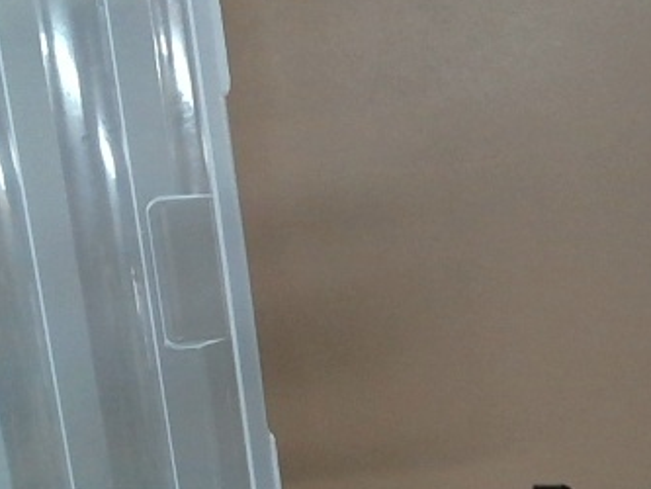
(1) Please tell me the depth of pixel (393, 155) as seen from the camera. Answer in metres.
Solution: Approx. 0.580 m
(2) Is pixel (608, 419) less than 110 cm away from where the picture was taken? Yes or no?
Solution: Yes
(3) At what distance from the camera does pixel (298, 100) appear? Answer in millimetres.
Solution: Approx. 577 mm
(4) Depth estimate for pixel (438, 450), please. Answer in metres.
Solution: Approx. 0.619 m
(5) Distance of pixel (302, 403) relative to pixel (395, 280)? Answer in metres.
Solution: Approx. 0.127 m
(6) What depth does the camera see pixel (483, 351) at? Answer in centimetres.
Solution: Approx. 60.2 cm
